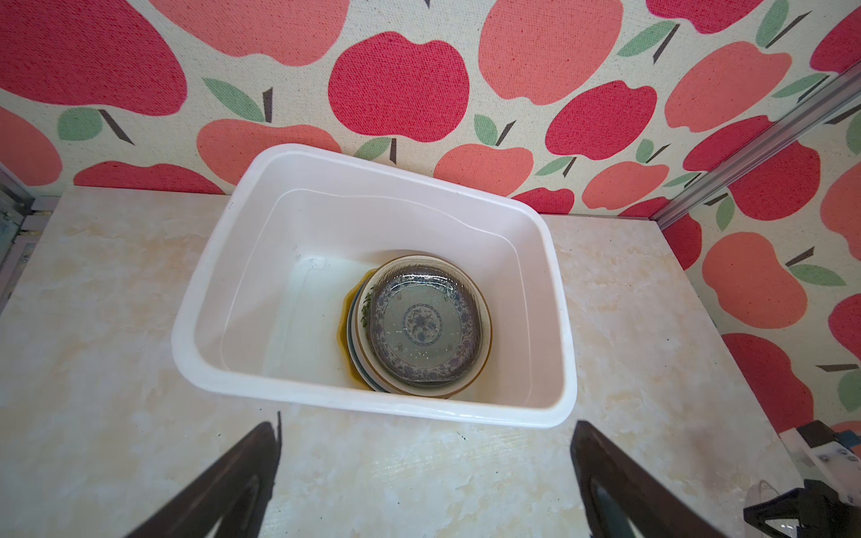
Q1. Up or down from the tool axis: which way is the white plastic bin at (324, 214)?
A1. It's down.

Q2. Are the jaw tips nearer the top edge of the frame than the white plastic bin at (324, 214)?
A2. No.

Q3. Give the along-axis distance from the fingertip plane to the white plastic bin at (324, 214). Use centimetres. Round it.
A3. 31 cm ahead.

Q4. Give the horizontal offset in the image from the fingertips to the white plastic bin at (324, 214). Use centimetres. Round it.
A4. 12 cm to the left, roughly.

